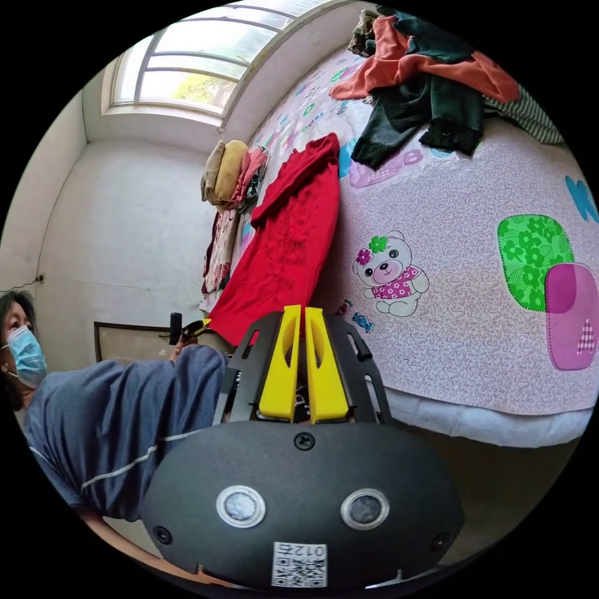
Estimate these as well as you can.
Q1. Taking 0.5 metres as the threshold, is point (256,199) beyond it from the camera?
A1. Yes.

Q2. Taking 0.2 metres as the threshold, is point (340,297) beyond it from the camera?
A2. Yes.

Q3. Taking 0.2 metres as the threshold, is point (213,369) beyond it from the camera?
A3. Yes.

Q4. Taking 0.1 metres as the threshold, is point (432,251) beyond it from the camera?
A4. Yes.

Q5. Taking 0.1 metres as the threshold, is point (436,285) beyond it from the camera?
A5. Yes.

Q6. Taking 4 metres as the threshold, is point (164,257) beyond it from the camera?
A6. No.

